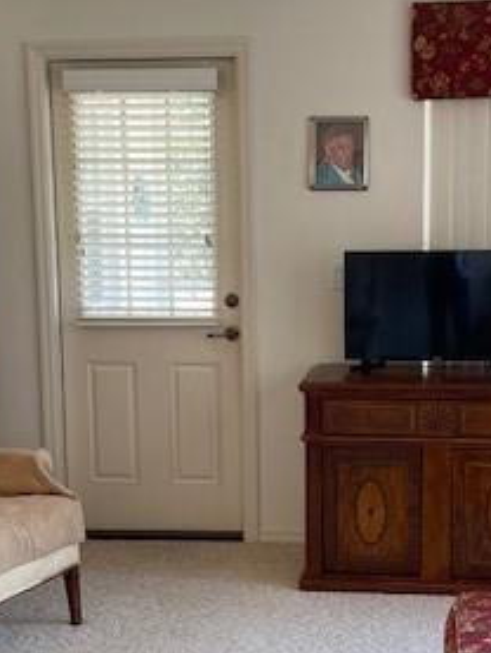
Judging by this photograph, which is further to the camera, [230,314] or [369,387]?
[230,314]

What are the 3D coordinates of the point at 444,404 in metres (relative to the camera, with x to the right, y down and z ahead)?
(0.73, 0.29, 3.71)

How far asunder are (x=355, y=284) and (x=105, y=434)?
1.37 meters

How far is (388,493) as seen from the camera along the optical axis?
379 cm

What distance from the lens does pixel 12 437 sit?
15.2 feet

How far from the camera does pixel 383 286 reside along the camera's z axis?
4.00 meters

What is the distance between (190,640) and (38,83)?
2380 mm

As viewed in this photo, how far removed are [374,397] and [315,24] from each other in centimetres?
156

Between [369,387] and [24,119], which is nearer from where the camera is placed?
[369,387]

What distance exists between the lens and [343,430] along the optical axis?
12.4 ft

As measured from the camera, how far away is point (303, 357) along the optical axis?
14.2 ft

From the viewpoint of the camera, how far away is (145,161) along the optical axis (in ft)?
14.5

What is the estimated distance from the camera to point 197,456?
4.51 metres

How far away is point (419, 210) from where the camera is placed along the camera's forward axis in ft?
13.6

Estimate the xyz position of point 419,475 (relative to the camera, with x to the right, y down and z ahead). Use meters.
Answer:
(0.65, 0.55, 3.76)

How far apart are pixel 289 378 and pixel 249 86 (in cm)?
122

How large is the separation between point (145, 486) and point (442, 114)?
81.0 inches

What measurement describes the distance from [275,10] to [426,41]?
63cm

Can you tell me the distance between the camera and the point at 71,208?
450cm

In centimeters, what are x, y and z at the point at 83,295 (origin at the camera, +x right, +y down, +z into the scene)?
(-70, -13, 454)
